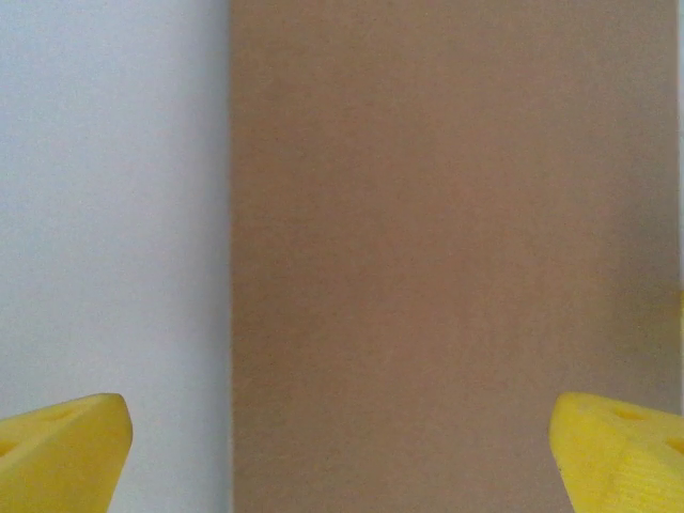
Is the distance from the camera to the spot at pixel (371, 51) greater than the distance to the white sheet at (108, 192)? Yes.
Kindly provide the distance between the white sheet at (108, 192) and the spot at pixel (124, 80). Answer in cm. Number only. 3.7
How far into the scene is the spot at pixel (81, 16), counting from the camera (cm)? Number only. 13.1
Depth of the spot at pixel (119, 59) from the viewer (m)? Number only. 0.135
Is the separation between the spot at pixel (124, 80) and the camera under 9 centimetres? No.
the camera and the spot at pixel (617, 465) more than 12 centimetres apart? No.
